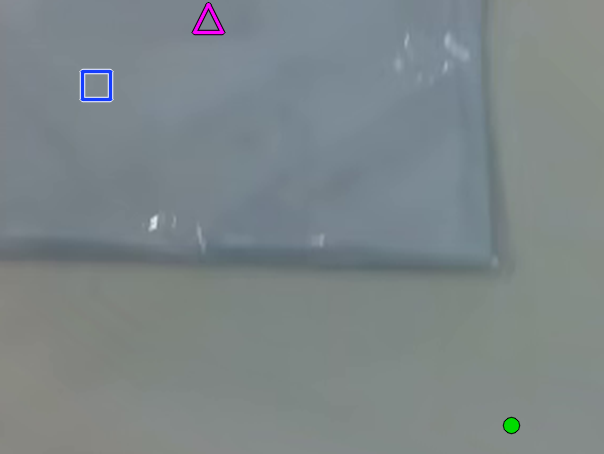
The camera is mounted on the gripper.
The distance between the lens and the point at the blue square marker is 0.576 m.
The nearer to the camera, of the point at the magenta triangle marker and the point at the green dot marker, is the point at the green dot marker.
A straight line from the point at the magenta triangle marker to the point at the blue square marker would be 0.061 m long.
